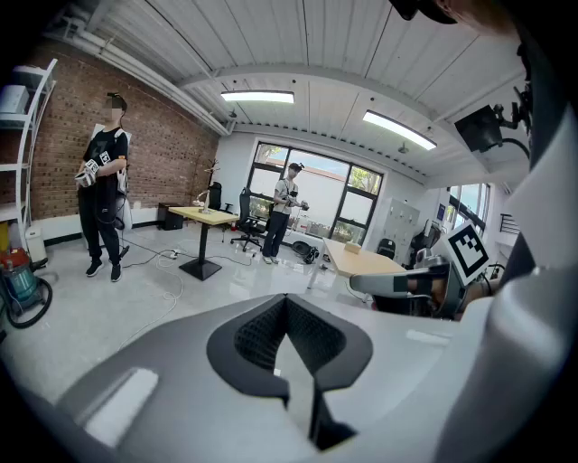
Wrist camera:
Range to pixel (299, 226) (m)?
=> Approximately 3.57 metres.
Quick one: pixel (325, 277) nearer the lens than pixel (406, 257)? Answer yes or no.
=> Yes.
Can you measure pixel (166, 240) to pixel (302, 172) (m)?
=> Approximately 3.46 metres.
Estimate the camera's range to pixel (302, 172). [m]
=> Approximately 3.53 metres.
